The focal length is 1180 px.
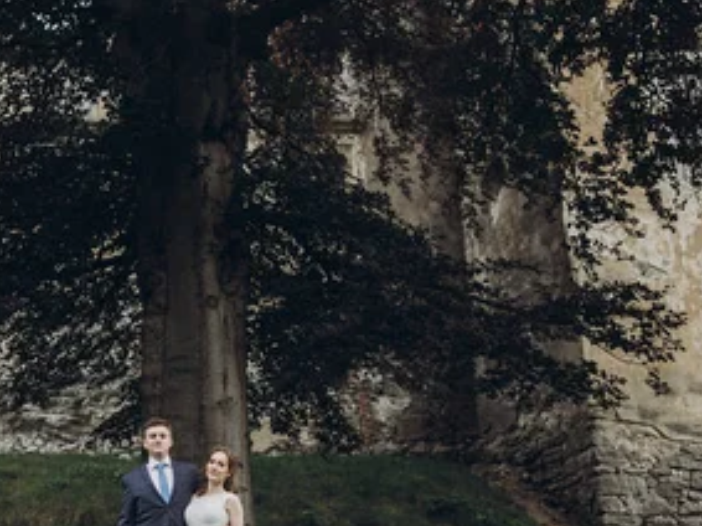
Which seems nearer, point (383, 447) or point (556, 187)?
point (556, 187)

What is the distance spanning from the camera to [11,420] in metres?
17.3

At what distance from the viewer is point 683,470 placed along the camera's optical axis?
1487cm

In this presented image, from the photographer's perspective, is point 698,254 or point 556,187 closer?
point 556,187

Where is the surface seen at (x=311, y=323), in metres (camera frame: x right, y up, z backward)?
(-0.32, -0.49, -9.48)

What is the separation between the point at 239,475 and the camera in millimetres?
7705

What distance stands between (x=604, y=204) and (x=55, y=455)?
9.70 meters

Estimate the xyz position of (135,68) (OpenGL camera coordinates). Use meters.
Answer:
(-1.53, 1.38, -8.25)

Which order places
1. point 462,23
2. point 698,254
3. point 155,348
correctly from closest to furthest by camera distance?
point 155,348
point 462,23
point 698,254

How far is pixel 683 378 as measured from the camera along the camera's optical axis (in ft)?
50.3

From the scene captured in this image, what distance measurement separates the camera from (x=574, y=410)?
15.2 m

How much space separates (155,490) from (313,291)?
3.20 metres

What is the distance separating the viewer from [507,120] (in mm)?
10345

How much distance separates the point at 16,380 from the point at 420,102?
4.47m

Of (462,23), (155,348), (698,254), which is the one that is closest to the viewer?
(155,348)

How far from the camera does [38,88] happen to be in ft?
33.1

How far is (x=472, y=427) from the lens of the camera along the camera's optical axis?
17582 millimetres

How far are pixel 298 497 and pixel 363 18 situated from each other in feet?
21.5

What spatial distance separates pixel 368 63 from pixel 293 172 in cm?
149

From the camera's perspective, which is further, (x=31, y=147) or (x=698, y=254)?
(x=698, y=254)

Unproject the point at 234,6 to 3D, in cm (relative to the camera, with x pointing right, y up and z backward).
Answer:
(-100, 220, -1005)

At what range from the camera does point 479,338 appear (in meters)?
8.92

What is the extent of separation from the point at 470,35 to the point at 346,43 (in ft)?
3.58
